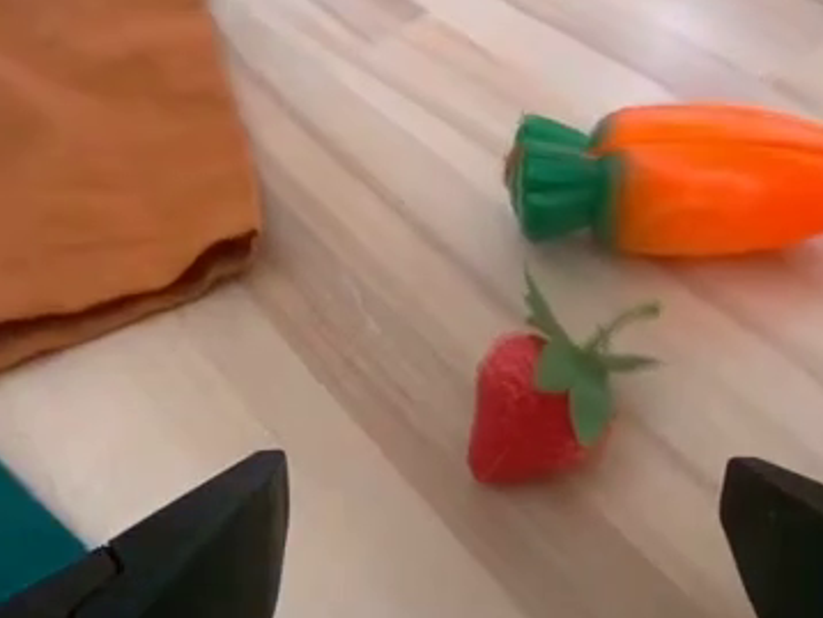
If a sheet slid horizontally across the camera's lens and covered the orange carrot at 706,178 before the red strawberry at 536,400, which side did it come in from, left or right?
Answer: right
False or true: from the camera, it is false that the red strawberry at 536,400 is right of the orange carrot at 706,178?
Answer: true
